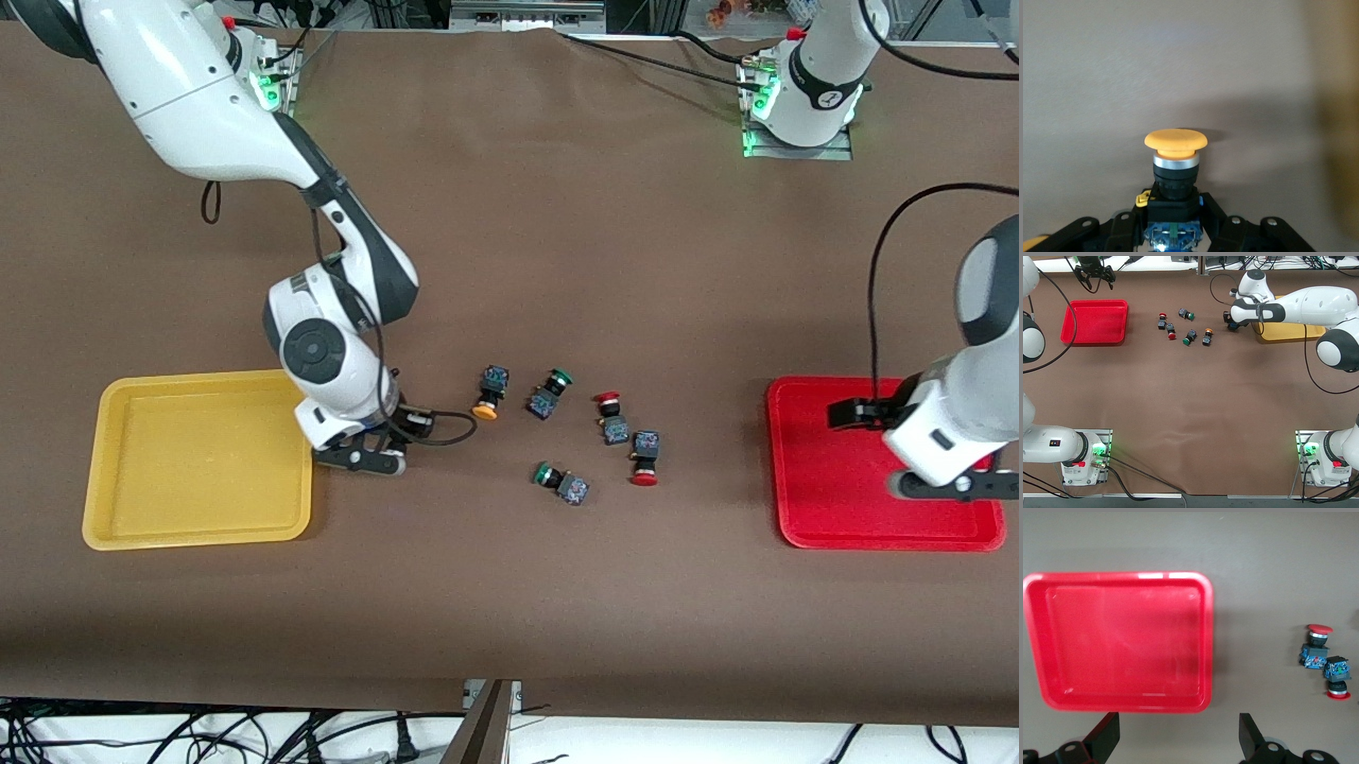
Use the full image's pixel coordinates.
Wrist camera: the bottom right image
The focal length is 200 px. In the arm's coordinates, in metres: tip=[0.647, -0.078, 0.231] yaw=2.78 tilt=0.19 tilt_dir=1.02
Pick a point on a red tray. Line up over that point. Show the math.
Red tray: at (1118, 581)
Spot straight below the gripper: (1191, 639)
Error right in the image ≈ -0.120 m
Error up in the image ≈ 0.112 m
Image right, in the arm's axes = (cos(yaw), sin(yaw)) = (cos(2.78), sin(2.78)) = (-0.935, 0.354)
Image up, in the arm's axes = (-sin(yaw), cos(yaw)) = (-0.354, -0.935)
Move = error right × image right + error up × image up = -0.120 × (-0.935, 0.354) + 0.112 × (-0.354, -0.935) = (0.073, -0.147) m
Goal = tip + move = (0.647, -0.078) + (0.073, -0.147) = (0.720, -0.225) m
Distance to move = √(0.073² + (-0.147)²) = 0.164 m
Lined up to begin with (within 0.02 m)? 0.164 ≥ 0.02, so no
